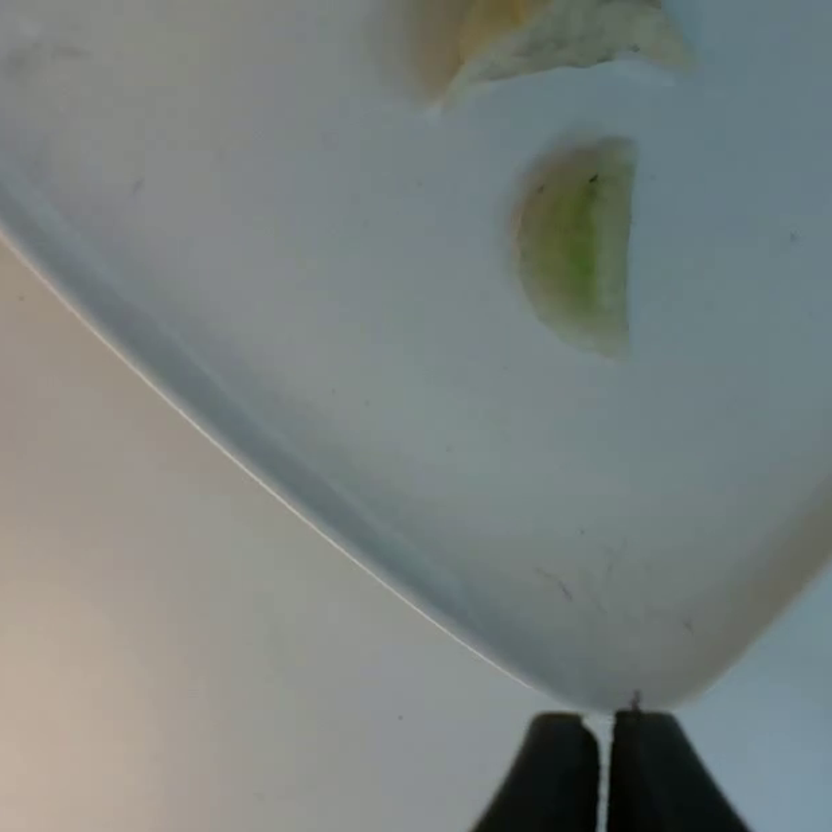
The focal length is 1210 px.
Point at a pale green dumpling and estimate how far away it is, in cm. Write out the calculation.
Pixel: (571, 237)
Edge pixels: (571, 343), (578, 151)
Size in the image = √((578 - 571)² + (343 - 151)²) = 192 px
Real size ≈ 4.4 cm
Depth = focal length · real size / size in the image = 1210 · 4.4 / 192 = 27.7 cm
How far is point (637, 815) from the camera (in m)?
0.093
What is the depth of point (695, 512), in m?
0.301
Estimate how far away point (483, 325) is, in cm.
27.7
